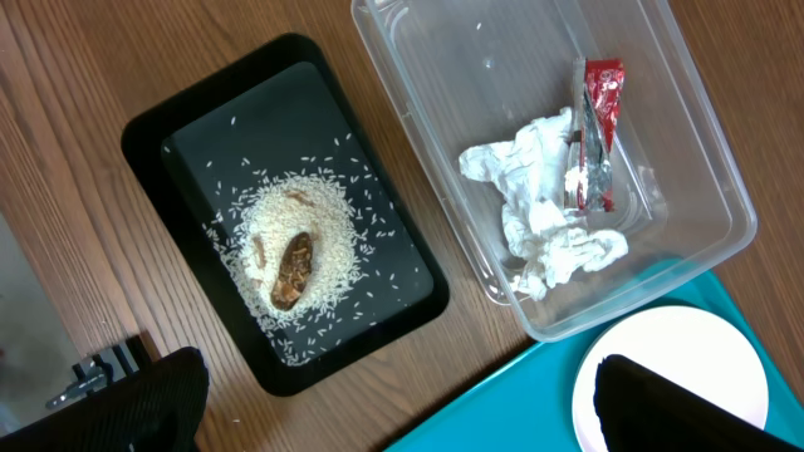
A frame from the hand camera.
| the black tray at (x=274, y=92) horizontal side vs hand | Left. |
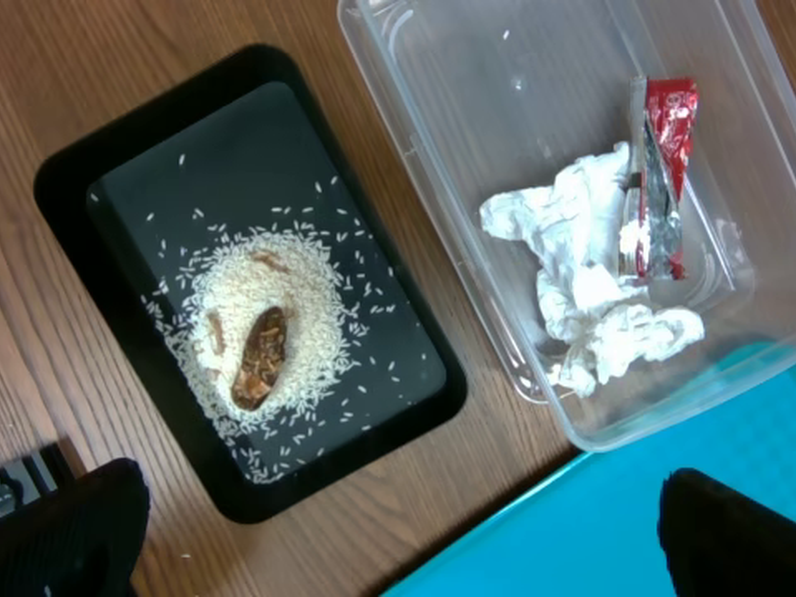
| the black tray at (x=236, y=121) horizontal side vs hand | Left. |
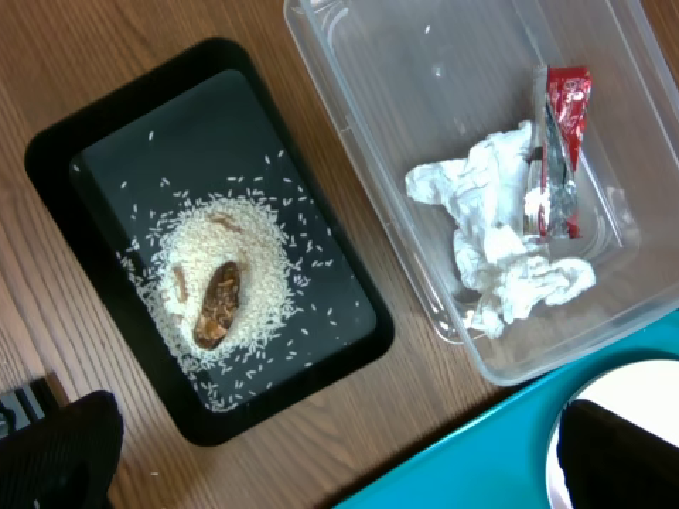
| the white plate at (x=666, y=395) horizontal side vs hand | Right. |
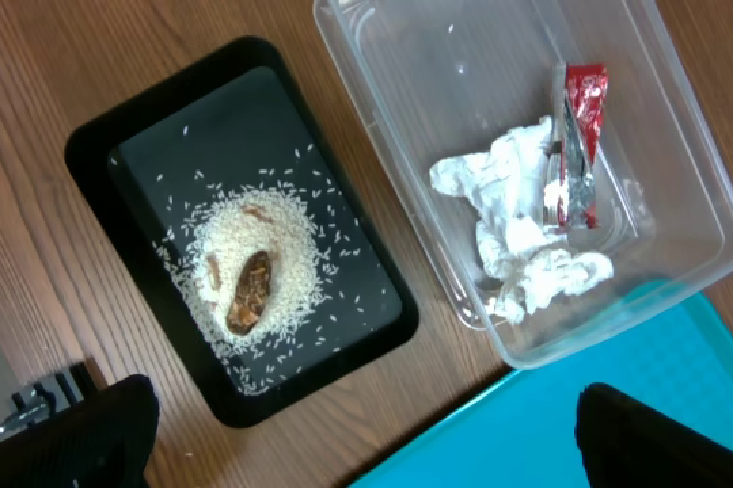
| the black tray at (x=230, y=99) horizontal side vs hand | Left. |
